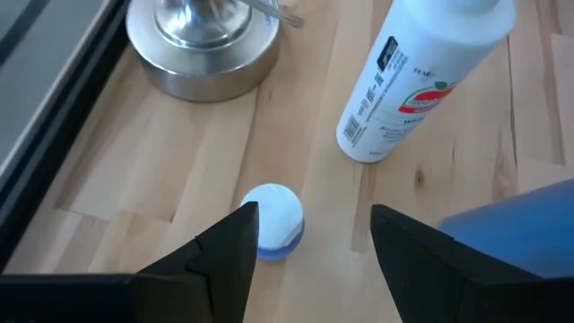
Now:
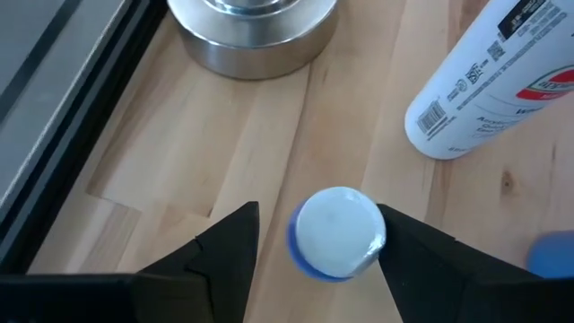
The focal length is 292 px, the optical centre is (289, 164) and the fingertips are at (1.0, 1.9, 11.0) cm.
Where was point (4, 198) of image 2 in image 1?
out of view
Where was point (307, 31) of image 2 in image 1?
[253, 60]
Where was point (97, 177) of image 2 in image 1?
[65, 193]
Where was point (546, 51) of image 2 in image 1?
[405, 80]
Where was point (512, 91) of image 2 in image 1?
[395, 107]
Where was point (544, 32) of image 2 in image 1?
[400, 68]
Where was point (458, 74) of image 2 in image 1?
[362, 95]
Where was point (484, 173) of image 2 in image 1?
[402, 172]
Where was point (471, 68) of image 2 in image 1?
[368, 90]
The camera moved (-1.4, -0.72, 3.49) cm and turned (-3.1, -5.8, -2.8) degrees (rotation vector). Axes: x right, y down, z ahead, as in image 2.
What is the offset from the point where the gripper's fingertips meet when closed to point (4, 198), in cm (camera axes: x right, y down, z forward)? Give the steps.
Match in image 1: out of view, so can't triangulate
Depth by eye ≈ 17.6 cm
Right of the camera ≈ -17.4 cm
Down from the camera ≈ 2.1 cm
Offset = (right, down, depth) - fingertips = (-17.4, 2.1, 17.6) - (1.0, 1.9, 11.0) = (-18.4, 0.2, 6.6) cm
Between the fingers? no
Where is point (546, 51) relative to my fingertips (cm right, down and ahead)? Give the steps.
Match in image 1: (405, 80)
Lens distortion: small
Without the rotation = (405, 80) rotated by (3.1, 5.8, 2.8) degrees = (448, 65)
Shift in x = 448 - 546 = -98 px
Pixels from centre = 448 - 289 = 159 px
Depth = (focal length · move right - pixels from centre · move ahead) / shift = (292 · (-1.4) - 159 · 3.49) / (-98) = (-408.8 - 554.91) / (-98) = -963.71 / (-98) = 9.8 cm
Right of the camera = (x - centre x) · depth / focal length = (546 - 289) · 9.8 / 292 = 8.6 cm
Down from the camera = (y - centre y) · depth / focal length = (51 - 164) · 9.8 / 292 = -3.8 cm
Offset = (right, down, depth) - fingertips = (8.6, -3.8, 9.8) - (1.0, 1.9, 11.0) = (7.6, -5.7, -1.2) cm
Between the fingers? no
